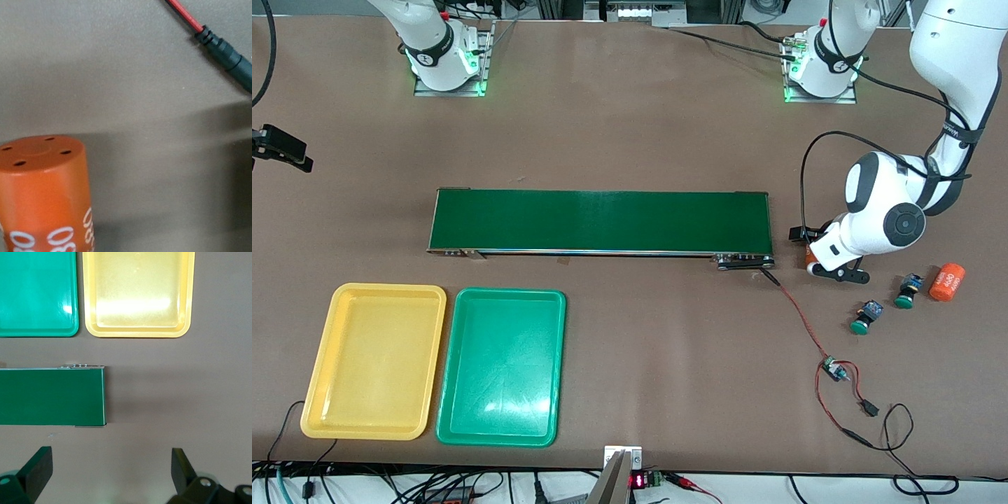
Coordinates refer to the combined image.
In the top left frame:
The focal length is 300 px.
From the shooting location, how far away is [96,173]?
16.5cm

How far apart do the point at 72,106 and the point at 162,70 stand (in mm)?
49

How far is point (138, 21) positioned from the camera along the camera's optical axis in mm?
145

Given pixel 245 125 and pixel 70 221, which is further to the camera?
pixel 245 125

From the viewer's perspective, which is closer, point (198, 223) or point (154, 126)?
point (154, 126)

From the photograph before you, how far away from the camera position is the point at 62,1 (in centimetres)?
13.6

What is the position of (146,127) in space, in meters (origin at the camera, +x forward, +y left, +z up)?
(0.162, -0.011, -0.001)

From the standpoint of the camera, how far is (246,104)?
0.551 ft

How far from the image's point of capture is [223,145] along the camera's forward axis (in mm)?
173

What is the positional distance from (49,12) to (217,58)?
8.4 centimetres

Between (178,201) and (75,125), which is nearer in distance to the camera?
(75,125)

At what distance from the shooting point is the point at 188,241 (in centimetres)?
19.0

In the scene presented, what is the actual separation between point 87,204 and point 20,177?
37mm

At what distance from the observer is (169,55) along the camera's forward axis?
6.02 inches

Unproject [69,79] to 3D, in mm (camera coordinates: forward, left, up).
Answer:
(147, 28, 23)

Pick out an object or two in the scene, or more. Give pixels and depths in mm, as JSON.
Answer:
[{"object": "printed orange cylinder", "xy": [46, 226], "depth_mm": 122}]

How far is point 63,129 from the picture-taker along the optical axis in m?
0.154
